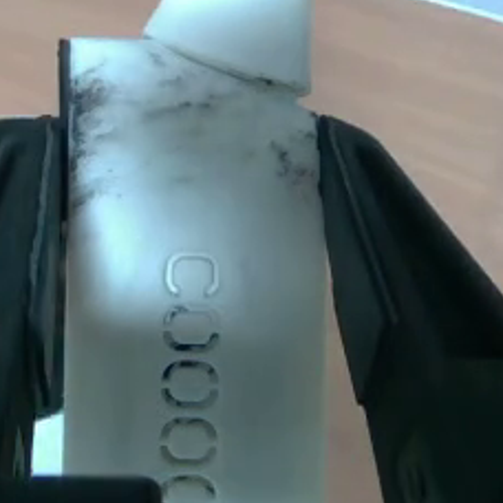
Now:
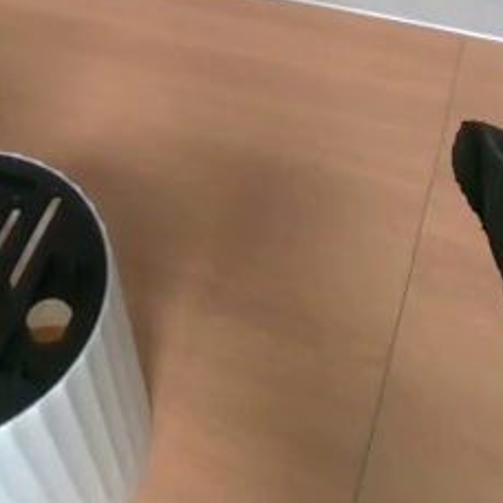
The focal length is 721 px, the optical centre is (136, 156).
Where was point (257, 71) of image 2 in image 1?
[319, 54]
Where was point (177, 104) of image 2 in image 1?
hidden
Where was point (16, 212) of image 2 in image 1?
moved
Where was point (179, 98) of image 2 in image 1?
hidden
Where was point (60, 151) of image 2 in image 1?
hidden
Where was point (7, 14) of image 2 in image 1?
out of view
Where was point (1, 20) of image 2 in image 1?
out of view
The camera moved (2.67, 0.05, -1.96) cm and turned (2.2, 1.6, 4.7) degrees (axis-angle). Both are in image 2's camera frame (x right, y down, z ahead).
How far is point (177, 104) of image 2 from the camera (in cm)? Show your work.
Match in image 1: hidden, so can't triangulate
Depth ≈ 67.5 cm
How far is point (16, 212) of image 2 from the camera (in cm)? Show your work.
Match in image 1: it moved, so can't triangulate
Depth ≈ 32.7 cm
